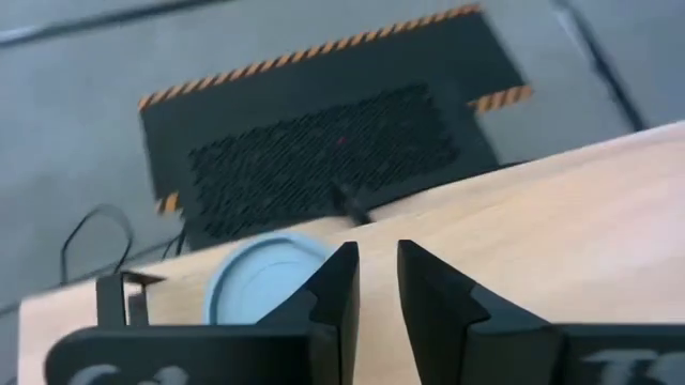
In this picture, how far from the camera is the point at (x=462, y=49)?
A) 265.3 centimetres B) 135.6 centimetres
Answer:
B
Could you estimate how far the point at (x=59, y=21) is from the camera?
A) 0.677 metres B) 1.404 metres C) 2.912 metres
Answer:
B
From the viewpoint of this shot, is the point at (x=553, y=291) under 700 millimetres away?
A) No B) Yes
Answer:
B
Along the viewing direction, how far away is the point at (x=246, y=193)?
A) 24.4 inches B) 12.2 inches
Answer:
A
